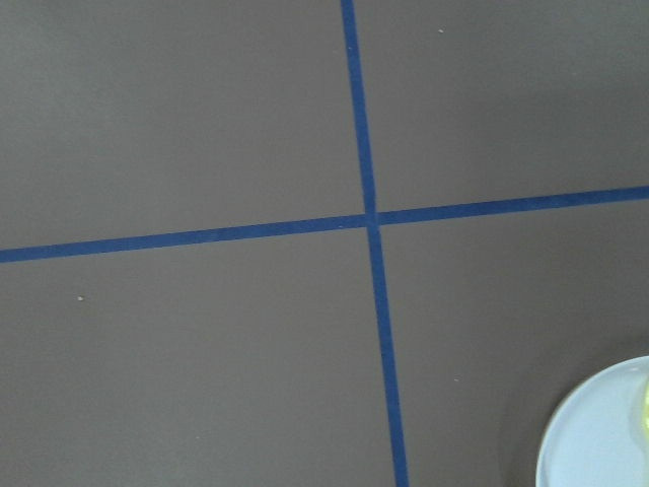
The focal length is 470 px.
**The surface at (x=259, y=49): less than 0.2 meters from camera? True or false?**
false

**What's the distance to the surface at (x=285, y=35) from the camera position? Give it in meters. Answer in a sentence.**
The depth of the surface at (x=285, y=35) is 0.382 meters.

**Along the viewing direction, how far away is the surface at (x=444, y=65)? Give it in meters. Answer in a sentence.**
From the viewpoint of this photo, the surface at (x=444, y=65) is 0.364 meters away.

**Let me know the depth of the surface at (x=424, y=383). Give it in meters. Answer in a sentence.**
From the viewpoint of this photo, the surface at (x=424, y=383) is 0.353 meters away.

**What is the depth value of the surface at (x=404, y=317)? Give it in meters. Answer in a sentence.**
The surface at (x=404, y=317) has a depth from the camera of 0.358 meters.

